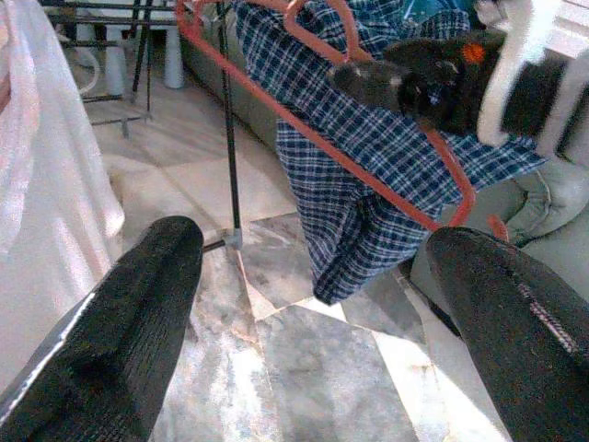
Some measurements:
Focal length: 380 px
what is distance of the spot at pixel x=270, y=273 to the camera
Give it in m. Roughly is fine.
1.02
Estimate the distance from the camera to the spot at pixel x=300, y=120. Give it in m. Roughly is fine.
0.44
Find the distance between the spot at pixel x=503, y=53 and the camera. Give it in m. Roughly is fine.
0.20
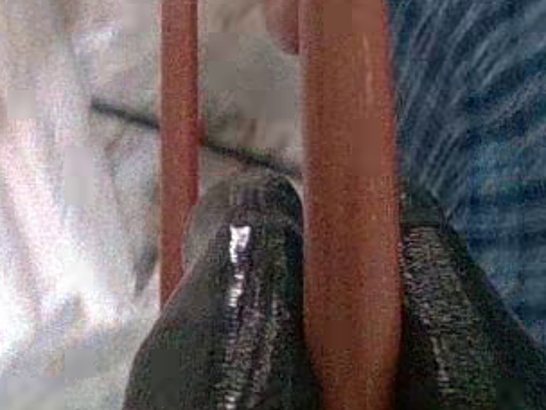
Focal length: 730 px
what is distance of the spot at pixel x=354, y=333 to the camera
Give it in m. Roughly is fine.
0.06
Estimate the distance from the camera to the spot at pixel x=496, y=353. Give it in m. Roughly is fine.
0.06
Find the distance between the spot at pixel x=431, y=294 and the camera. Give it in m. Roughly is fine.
0.07
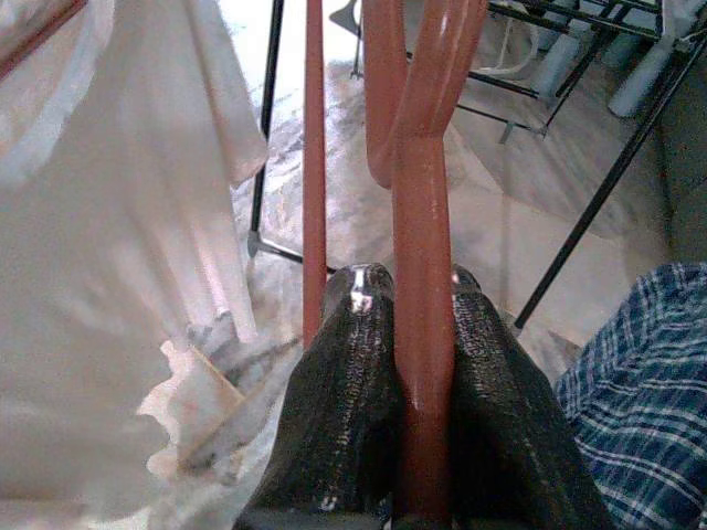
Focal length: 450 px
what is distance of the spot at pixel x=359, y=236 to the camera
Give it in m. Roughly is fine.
1.24
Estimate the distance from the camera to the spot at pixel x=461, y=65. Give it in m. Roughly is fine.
0.06
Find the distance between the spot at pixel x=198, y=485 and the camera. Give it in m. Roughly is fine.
0.75
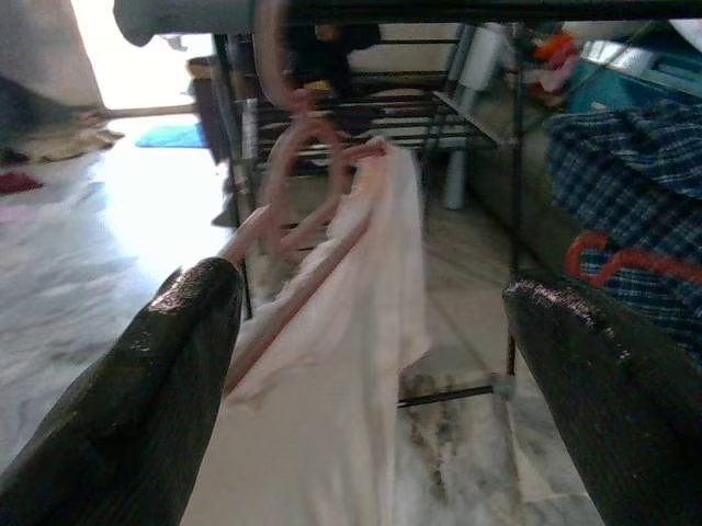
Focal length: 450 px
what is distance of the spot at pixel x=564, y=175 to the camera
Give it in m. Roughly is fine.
0.55
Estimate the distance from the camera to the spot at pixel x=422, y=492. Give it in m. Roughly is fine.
0.81
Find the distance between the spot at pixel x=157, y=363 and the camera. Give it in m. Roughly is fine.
0.06
